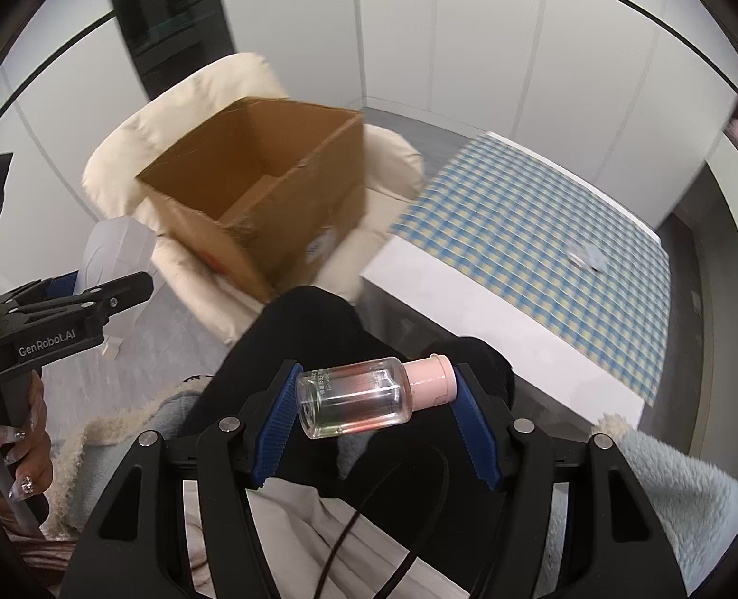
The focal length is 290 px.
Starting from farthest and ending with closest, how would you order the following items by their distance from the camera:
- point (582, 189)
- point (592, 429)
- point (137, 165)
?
point (582, 189), point (137, 165), point (592, 429)

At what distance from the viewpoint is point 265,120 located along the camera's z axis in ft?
1.548

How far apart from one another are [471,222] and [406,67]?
48.24 inches

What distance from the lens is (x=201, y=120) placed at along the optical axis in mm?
476

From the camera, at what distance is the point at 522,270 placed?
43.1cm

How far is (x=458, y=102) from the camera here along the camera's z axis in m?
1.157

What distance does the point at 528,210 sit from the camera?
0.489 meters

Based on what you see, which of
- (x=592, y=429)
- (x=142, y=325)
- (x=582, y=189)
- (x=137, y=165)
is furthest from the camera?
(x=142, y=325)

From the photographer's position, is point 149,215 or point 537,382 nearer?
point 537,382

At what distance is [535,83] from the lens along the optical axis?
838 mm

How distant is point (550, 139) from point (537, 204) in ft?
2.964

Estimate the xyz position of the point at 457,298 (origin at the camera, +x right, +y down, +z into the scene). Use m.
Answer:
(0.129, -0.001, 0.417)

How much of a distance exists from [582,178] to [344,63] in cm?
132.5

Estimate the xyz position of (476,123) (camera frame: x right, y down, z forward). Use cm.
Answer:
(53.5, -87.7, 119.8)

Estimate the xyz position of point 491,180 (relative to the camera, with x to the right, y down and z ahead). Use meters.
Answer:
(0.250, -0.241, 0.527)

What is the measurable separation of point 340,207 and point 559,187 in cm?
48.8

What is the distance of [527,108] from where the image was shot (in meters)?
0.966

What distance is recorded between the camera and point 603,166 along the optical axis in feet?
2.998

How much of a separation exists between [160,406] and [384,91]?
1.707m

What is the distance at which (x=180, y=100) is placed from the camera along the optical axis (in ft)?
1.378

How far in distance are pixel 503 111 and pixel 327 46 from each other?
89.0 centimetres

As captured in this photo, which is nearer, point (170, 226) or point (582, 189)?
point (170, 226)
